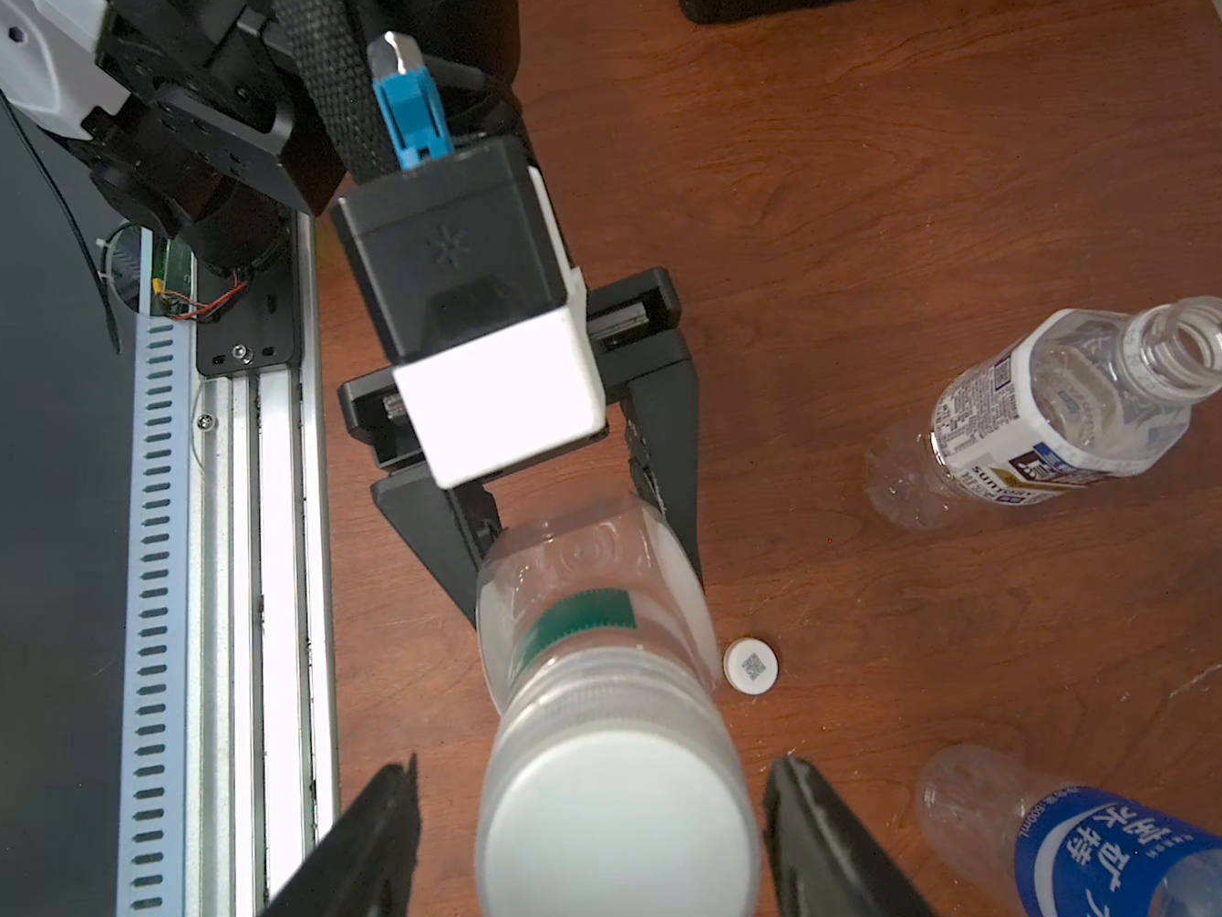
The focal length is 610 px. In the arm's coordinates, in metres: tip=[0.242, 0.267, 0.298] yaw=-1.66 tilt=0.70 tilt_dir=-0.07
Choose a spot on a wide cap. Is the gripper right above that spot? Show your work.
Wide cap: at (620, 863)
Spot straight below the gripper: (601, 802)
Offset right in the picture ≈ 0.003 m
Offset up in the picture ≈ -0.003 m
Picture right, in the arm's axes = (cos(yaw), sin(yaw)) = (cos(-1.66), sin(-1.66)) = (-0.089, -0.996)
Picture up, in the arm's axes = (-sin(yaw), cos(yaw)) = (0.996, -0.089)
Move = offset right · picture right + offset up · picture up = 0.003 · (-0.089, -0.996) + (-0.003) · (0.996, -0.089) = (-0.003, -0.003) m
New position = tip + move = (0.242, 0.267) + (-0.003, -0.003) = (0.239, 0.264) m
Distance to move = √((-0.003)² + (-0.003)²) = 0.004 m
Lined up (within 0.02 m)? 0.004 < 0.02, so yes
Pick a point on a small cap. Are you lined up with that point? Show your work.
Small cap: at (751, 666)
Spot straight below the gripper: (601, 802)
Offset right in the picture ≈ 0.088 m
Offset up in the picture ≈ -0.003 m
Picture right, in the arm's axes = (cos(yaw), sin(yaw)) = (cos(-1.66), sin(-1.66)) = (-0.089, -0.996)
Picture up, in the arm's axes = (-sin(yaw), cos(yaw)) = (0.996, -0.089)
Move = offset right · picture right + offset up · picture up = 0.088 · (-0.089, -0.996) + (-0.003) · (0.996, -0.089) = (-0.011, -0.087) m
New position = tip + move = (0.242, 0.267) + (-0.011, -0.087) = (0.231, 0.180) m
Distance to move = √((-0.011)² + (-0.087)²) = 0.088 m
Lined up (within 0.02 m)? 0.088 ≥ 0.02, so no
